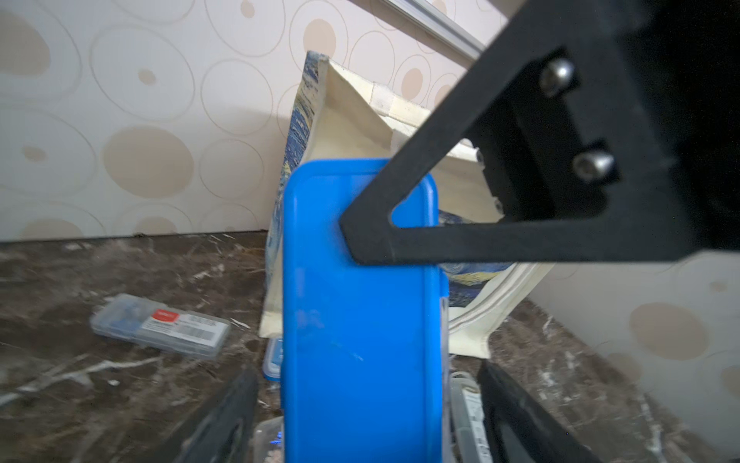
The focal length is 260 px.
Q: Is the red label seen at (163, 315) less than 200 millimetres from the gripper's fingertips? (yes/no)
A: No
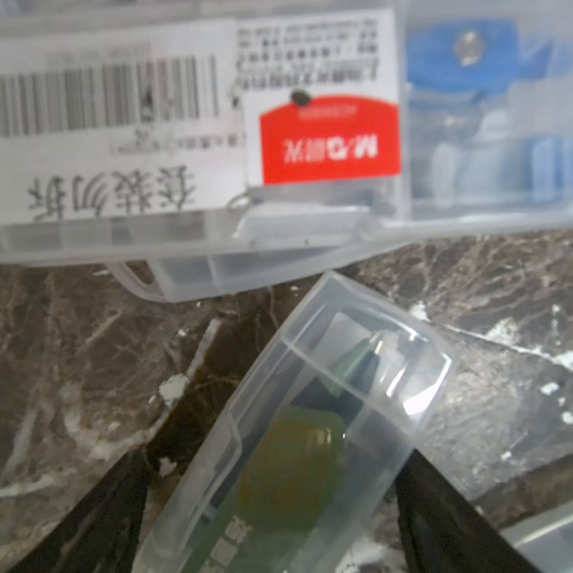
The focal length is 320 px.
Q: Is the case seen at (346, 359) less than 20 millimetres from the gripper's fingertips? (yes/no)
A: No
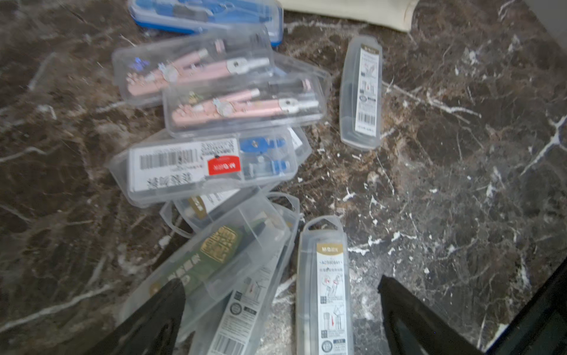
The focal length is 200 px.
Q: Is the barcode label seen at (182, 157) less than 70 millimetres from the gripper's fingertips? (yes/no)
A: No
